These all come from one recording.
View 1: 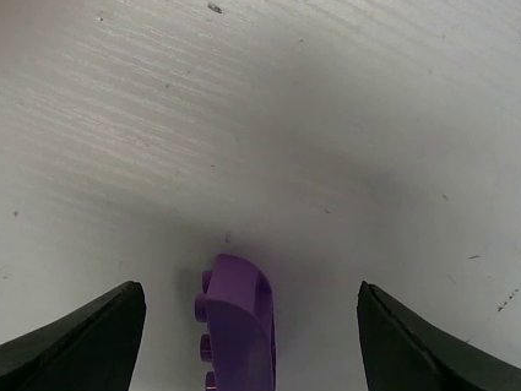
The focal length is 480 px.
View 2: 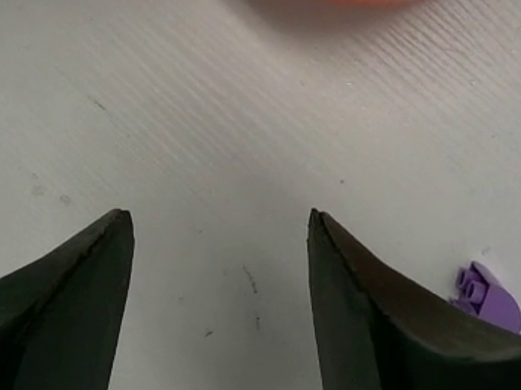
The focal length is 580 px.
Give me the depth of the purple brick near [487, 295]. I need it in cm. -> ~25.4 centimeters
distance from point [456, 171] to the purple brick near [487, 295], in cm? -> ~5.8 centimeters
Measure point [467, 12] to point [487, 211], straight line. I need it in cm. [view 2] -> ~9.2 centimeters
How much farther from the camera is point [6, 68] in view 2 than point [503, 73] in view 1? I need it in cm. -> 13.5 centimeters
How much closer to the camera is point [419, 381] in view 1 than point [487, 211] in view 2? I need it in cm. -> 19.0 centimeters
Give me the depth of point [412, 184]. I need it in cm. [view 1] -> ~16.1 centimeters
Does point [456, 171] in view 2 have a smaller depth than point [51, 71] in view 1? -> no
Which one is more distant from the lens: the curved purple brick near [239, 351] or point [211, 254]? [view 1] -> point [211, 254]
